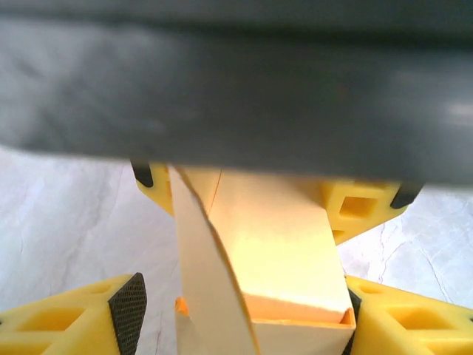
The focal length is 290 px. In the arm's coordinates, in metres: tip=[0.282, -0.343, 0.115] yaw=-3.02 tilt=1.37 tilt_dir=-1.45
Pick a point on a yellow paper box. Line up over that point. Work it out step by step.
Yellow paper box: at (264, 286)
Spot straight below the gripper: (234, 288)
Error right in the picture ≈ 0.007 m
Error up in the picture ≈ -0.014 m
Picture right, in the arm's axes = (cos(yaw), sin(yaw)) = (cos(-3.02), sin(-3.02)) = (-0.993, -0.121)
Picture up, in the arm's axes = (-sin(yaw), cos(yaw)) = (0.121, -0.993)
Move = error right × picture right + error up × picture up = 0.007 × (-0.993, -0.121) + (-0.014) × (0.121, -0.993) = (-0.009, 0.013) m
Goal = tip + move = (0.282, -0.343) + (-0.009, 0.013) = (0.273, -0.330) m
Distance to move = √((-0.009)² + 0.013²) = 0.016 m
Lined up before moving (within 0.02 m)? 0.016 < 0.02, so yes
